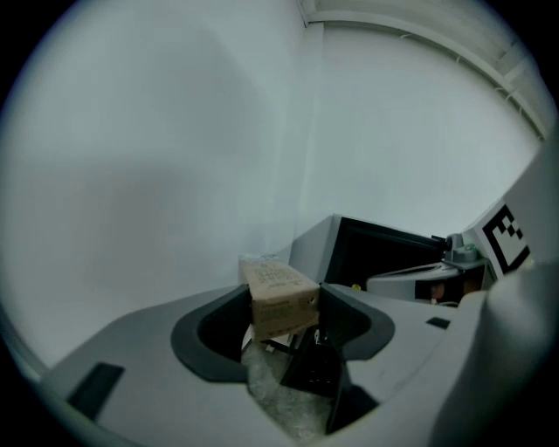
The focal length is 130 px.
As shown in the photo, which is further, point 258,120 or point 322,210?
point 322,210

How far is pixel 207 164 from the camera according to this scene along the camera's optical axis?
308 millimetres

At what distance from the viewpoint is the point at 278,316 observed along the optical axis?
0.077m

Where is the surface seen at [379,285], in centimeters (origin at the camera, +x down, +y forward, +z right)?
(7.4, 12.4, 11.4)

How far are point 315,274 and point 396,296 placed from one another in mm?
672

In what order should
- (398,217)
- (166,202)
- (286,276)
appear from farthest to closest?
(398,217) → (166,202) → (286,276)

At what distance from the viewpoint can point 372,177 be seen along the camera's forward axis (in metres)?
0.582

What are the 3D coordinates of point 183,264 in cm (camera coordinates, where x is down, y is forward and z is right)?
(11.4, 29.4, -26.1)

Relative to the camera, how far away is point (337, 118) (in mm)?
595

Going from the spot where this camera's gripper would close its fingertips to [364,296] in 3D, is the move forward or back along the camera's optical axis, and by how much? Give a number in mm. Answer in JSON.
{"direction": "back", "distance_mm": 49}

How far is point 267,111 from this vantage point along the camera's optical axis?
474mm

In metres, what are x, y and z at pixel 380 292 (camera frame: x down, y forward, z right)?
(0.083, 0.120, 0.113)

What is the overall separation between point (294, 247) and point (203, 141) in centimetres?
65.7

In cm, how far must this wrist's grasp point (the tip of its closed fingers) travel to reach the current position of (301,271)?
69.7

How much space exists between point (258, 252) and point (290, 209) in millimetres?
283

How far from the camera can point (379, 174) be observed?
1.861 ft

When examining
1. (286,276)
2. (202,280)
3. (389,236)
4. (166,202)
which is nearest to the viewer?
(286,276)

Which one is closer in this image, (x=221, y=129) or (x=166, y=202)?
(x=166, y=202)

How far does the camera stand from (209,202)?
34.5 cm

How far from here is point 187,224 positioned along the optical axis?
29.3 cm

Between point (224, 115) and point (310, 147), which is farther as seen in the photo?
point (310, 147)

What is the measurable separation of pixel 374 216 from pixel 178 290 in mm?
850

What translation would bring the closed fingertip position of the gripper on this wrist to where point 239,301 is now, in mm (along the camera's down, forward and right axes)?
(-5, -40, -33)

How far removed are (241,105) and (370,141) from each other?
2.118 feet

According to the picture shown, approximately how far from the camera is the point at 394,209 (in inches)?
22.01

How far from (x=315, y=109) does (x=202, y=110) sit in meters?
0.671

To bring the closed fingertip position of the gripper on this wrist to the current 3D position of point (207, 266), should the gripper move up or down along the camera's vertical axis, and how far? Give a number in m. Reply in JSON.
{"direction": "down", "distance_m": 0.091}
